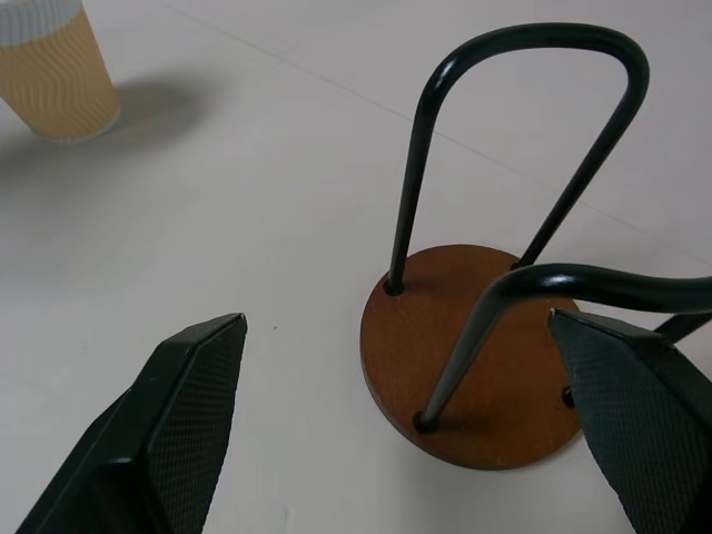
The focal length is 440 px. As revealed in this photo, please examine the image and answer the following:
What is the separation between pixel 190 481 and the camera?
6.9 cm

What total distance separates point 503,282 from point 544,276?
0.01 m

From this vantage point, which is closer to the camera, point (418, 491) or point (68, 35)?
point (418, 491)

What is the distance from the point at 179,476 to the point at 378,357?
13.6 cm

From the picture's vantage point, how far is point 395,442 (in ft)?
0.61

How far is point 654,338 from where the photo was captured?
76mm

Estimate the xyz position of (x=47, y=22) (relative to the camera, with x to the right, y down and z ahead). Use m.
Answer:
(-0.174, -0.141, 0.249)

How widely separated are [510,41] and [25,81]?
295mm

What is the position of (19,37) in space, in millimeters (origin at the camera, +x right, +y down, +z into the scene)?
(-188, -131, 246)

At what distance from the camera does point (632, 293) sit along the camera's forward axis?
76 millimetres

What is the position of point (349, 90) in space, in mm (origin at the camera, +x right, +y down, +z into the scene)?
(0, -138, 341)

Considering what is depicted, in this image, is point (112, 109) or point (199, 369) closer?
point (199, 369)

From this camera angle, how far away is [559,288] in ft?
0.27

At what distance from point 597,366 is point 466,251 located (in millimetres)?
145

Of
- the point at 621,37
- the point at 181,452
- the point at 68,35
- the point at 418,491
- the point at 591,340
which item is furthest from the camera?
the point at 68,35

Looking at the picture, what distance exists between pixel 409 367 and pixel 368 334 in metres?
0.02

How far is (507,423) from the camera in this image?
0.583 feet

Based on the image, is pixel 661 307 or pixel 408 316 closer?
pixel 661 307

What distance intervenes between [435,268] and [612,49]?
0.12 m

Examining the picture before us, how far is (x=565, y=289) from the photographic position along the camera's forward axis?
83 millimetres

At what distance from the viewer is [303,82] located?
34.9 centimetres

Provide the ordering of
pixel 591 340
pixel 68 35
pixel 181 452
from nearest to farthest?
pixel 181 452 → pixel 591 340 → pixel 68 35

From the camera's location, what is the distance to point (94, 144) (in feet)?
1.01
